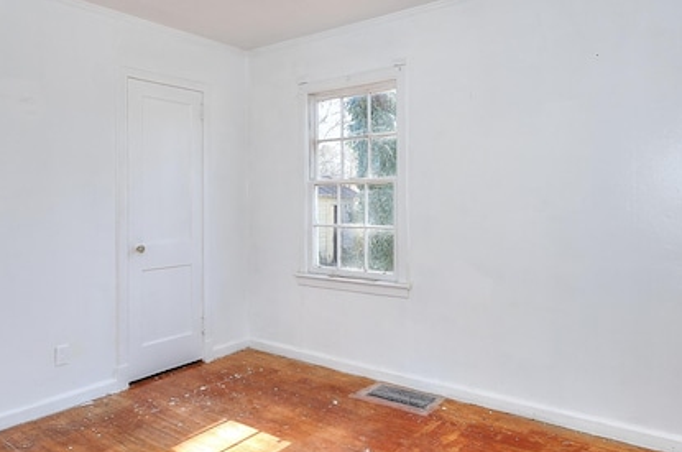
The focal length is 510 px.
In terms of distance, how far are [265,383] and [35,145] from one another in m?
2.16

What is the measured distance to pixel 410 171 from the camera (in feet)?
11.4

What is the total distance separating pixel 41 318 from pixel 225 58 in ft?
7.88

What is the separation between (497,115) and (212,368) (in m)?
2.77

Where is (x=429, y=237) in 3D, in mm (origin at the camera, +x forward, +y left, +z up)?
(3418, -598, -72)

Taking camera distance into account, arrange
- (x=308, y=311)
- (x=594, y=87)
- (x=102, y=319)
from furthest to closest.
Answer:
(x=308, y=311) > (x=102, y=319) > (x=594, y=87)

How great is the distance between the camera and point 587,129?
112 inches

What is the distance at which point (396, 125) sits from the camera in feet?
11.6

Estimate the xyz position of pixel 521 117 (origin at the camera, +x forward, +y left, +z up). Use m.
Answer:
(3.03, -1.09, 0.66)

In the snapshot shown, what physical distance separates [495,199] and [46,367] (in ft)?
9.69

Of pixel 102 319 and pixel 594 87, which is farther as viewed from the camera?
pixel 102 319

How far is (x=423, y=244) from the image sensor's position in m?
3.45

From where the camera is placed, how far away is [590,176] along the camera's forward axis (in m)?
2.83

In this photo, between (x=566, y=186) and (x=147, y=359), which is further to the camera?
(x=147, y=359)

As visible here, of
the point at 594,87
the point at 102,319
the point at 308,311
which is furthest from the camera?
the point at 308,311

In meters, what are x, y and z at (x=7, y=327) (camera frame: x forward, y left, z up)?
(2.94, 1.94, -0.59)

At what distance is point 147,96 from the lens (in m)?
3.60

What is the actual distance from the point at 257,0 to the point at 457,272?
7.18 ft

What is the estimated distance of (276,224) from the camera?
4243 millimetres

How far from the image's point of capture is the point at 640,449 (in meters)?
2.69

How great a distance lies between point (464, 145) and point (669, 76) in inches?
44.9

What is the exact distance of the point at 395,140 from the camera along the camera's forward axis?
3.60 m

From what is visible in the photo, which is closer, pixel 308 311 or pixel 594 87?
pixel 594 87
